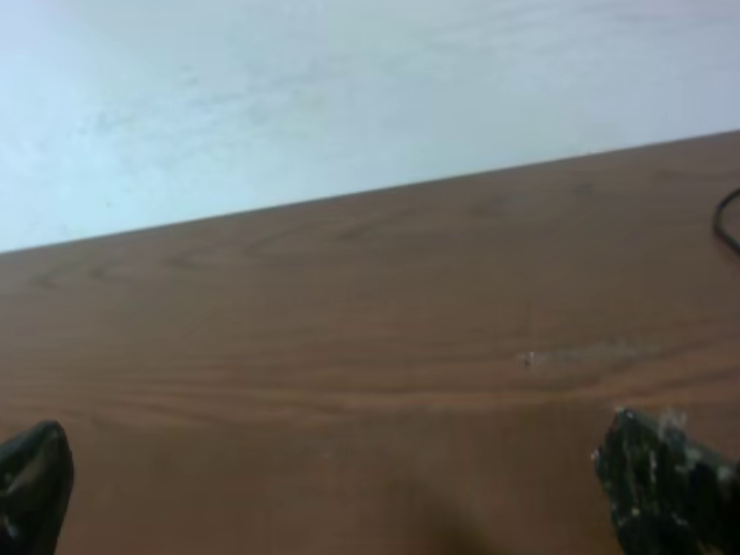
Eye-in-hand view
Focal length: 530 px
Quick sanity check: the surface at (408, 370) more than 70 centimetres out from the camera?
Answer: Nope.
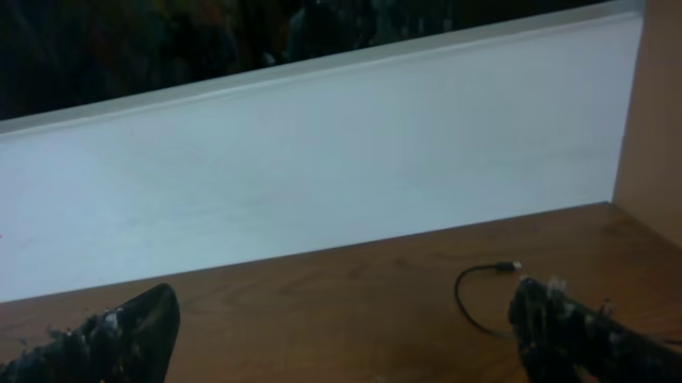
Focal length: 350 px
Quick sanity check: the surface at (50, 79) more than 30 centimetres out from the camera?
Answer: Yep.
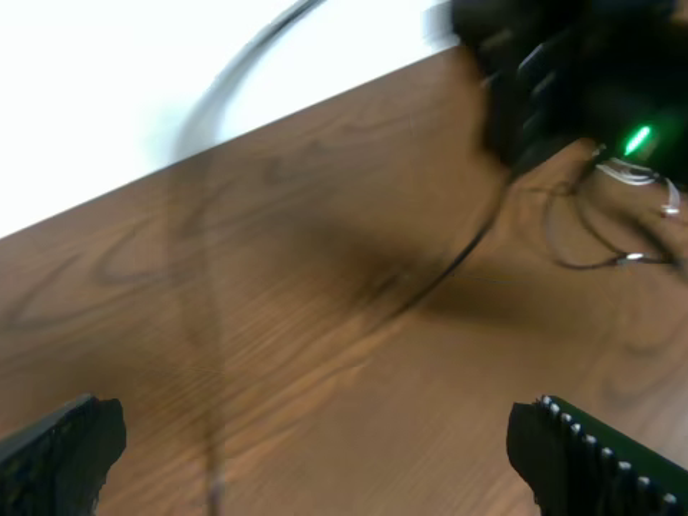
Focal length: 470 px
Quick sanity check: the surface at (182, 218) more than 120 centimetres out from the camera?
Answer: Nope.
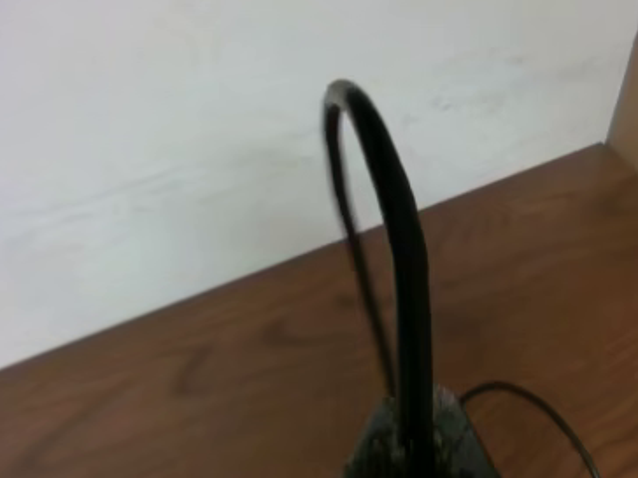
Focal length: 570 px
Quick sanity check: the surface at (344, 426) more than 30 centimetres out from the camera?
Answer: Yep.
